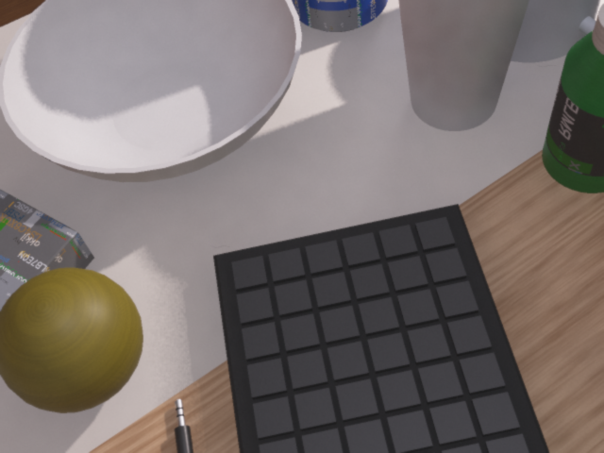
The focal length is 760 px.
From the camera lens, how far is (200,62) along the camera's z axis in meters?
0.485

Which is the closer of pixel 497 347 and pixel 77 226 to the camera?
pixel 497 347

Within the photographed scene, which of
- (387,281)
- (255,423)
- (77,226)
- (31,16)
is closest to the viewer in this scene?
(255,423)

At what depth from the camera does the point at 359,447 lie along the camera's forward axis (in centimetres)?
32.4

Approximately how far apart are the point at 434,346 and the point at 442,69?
14.5 cm

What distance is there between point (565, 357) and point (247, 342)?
149 mm

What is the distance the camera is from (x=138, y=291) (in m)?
0.401

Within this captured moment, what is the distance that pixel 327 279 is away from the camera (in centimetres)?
37.1

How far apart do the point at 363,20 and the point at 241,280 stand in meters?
0.203

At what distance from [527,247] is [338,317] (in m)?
0.107

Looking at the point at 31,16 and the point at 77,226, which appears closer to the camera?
the point at 77,226

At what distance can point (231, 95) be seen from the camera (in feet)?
1.529

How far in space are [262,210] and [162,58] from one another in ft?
0.459

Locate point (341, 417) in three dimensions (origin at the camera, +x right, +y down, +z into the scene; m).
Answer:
(0.017, 0.085, 0.335)

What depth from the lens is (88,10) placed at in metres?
0.480

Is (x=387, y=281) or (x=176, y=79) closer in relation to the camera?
(x=387, y=281)

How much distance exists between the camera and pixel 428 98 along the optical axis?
420mm

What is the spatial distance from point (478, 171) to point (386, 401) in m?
0.151

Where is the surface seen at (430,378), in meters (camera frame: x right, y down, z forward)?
(0.057, 0.068, 0.338)

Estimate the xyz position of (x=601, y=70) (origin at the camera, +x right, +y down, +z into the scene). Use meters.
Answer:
(0.135, -0.071, 0.342)

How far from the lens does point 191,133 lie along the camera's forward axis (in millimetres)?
453

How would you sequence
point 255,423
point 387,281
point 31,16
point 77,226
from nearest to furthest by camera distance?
point 255,423 < point 387,281 < point 77,226 < point 31,16

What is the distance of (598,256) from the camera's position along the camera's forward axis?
0.381 m
